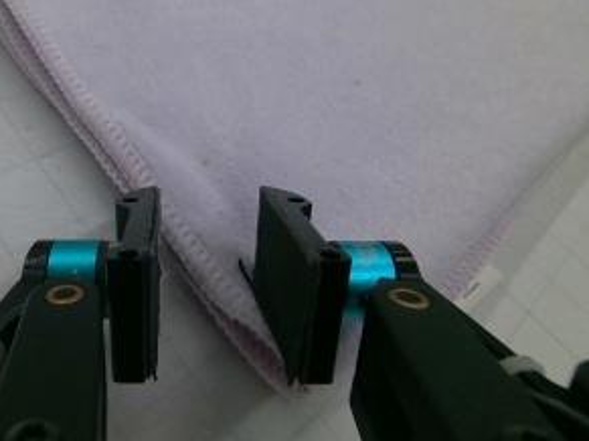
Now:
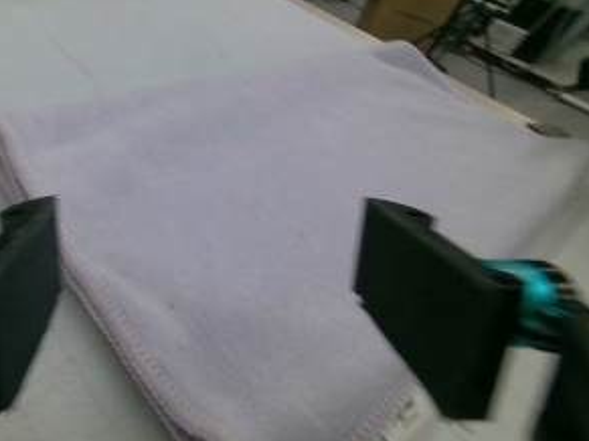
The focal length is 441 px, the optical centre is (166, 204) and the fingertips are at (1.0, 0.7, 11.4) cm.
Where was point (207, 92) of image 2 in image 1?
out of view
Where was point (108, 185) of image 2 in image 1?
[119, 12]
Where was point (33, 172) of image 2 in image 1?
out of view
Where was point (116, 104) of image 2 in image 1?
out of view
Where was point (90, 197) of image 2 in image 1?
[97, 26]
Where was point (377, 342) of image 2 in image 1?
[453, 206]
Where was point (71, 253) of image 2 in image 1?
[78, 94]
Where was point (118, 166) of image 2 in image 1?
out of view
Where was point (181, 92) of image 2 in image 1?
out of view
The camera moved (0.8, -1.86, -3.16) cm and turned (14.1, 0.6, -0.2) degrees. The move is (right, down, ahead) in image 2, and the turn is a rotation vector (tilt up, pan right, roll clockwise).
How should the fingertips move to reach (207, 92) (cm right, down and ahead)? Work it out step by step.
In image 1: out of view, so can't triangulate
Depth by eye: about 26.9 cm
Right of the camera = (x - centre x) * depth / focal length = (207 - 166) * 26.9 / 441 = 2.5 cm
Down from the camera = (y - centre y) * depth / focal length = (92 - 204) * 26.9 / 441 = -6.8 cm
From the fingertips = (right, down, depth) - fingertips = (2.5, -6.8, 26.9) - (1.0, 0.7, 11.4) = (1.5, -7.5, 15.5) cm
If I closed now, would that point be between the fingertips? no
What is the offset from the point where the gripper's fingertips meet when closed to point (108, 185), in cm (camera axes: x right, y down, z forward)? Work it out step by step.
In image 1: (119, 12)
Lens distortion: small
Without the rotation = (119, 12) rotated by (-14.1, -0.6, 0.2) degrees = (118, 130)
Disparity in y = 130 - 185 = -55 px
Pixels from centre = 130 - 204 = -74 px
Depth = (focal length * move down - pixels from centre * move ahead) / disparity = (441 * (-1.86) - (-74) * (-3.16)) / (-55) = (-820.26 - 233.84) / (-55) = -1054.1 / (-55) = 19.2 cm
Right of the camera = (x - centre x) * depth / focal length = (108 - 166) * 19.2 / 441 = -2.5 cm
Down from the camera = (y - centre y) * depth / focal length = (185 - 204) * 19.2 / 441 = -0.8 cm
From the fingertips = (right, down, depth) - fingertips = (-2.5, -0.8, 19.2) - (1.0, 0.7, 11.4) = (-3.5, -1.5, 7.8) cm
If I closed now, would that point be between the fingertips? no
